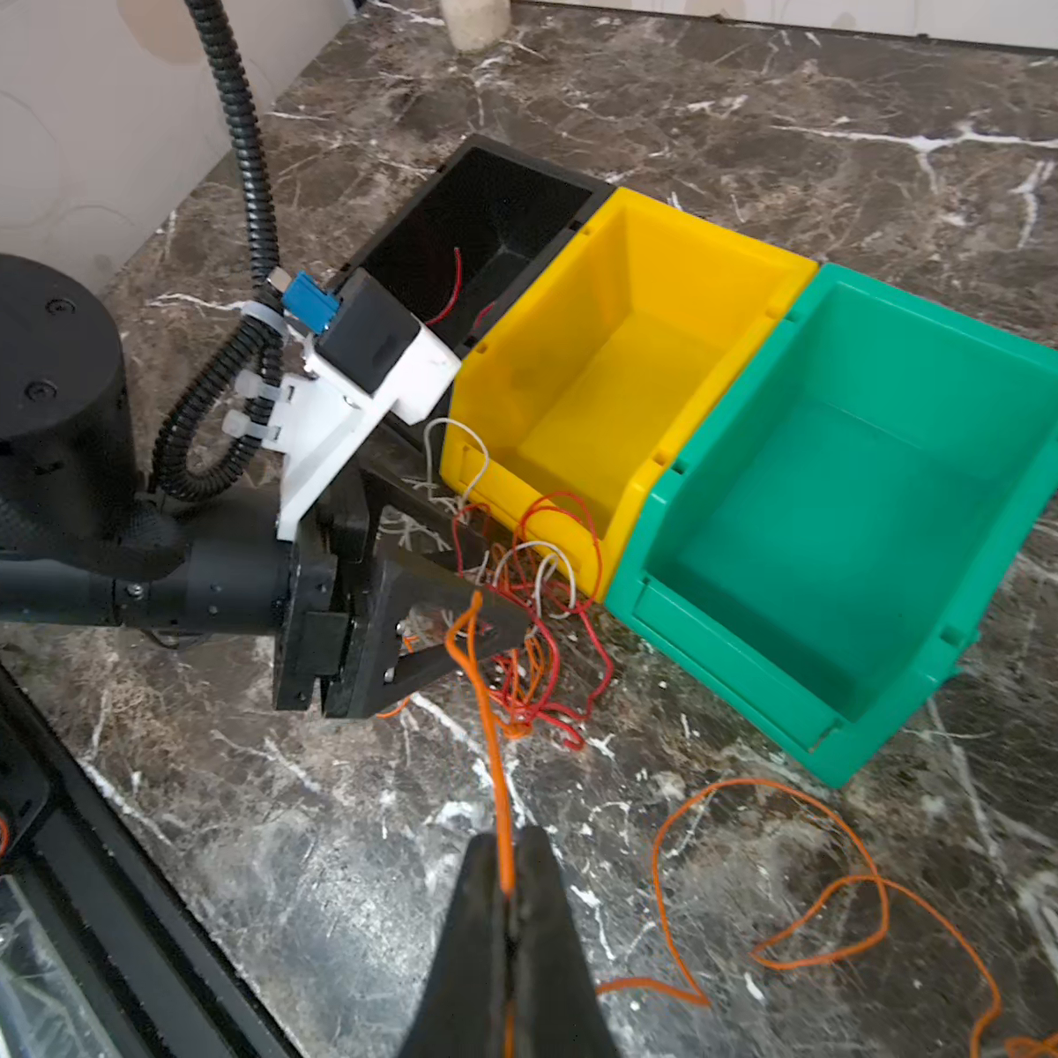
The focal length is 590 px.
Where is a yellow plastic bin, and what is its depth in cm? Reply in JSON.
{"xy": [595, 380], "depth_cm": 37.8}
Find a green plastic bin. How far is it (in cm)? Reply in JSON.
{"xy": [854, 494], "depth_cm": 30.9}
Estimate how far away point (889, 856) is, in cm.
25.0
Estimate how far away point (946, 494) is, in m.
0.30
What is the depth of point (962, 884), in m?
0.24
